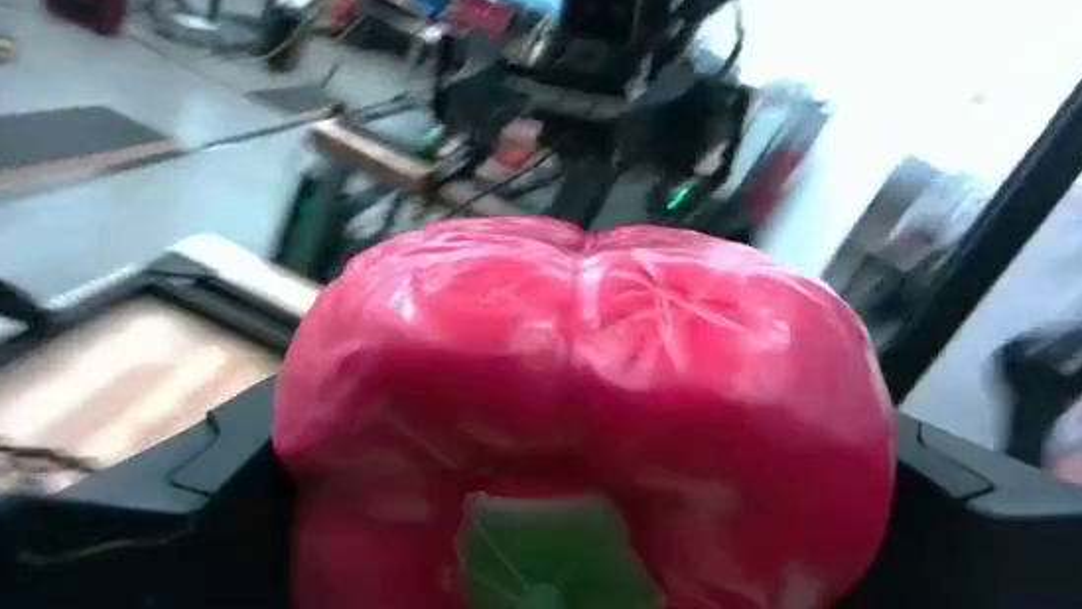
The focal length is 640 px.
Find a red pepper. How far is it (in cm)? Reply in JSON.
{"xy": [588, 391], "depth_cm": 6.5}
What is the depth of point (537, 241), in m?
0.084
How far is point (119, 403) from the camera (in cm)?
53.1
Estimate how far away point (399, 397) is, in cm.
6.6
